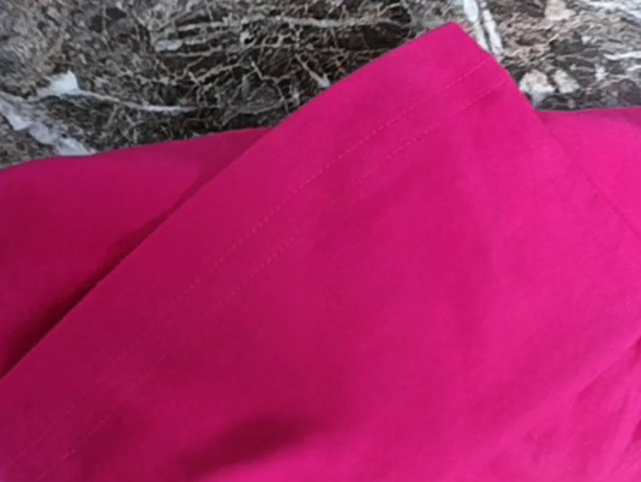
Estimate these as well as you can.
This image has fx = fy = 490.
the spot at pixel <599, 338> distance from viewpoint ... 13 cm
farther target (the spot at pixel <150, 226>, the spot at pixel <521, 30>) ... the spot at pixel <521, 30>
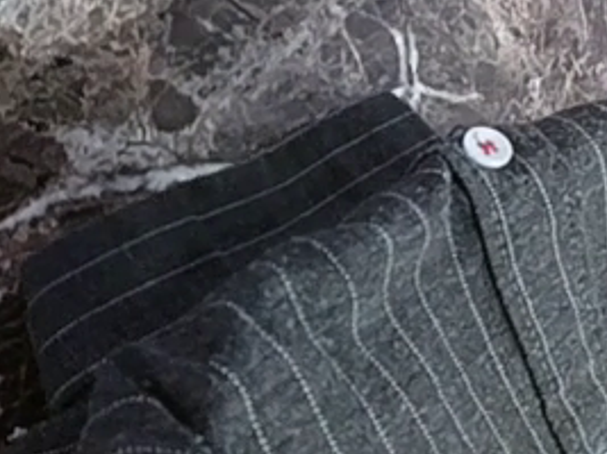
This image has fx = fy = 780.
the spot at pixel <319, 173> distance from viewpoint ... 24 cm
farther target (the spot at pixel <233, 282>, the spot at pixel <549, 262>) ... the spot at pixel <549, 262>
